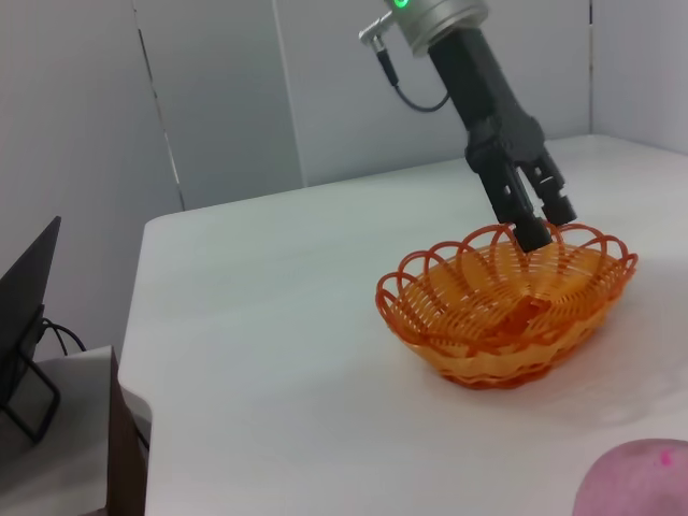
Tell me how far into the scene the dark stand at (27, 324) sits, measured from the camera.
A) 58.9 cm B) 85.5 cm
B

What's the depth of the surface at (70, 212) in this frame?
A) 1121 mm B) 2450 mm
A

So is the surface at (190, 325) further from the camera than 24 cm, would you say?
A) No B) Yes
B

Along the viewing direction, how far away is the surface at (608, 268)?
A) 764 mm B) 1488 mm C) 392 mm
C

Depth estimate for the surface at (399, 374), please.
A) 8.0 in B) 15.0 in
B

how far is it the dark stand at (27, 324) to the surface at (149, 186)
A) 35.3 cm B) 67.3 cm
A

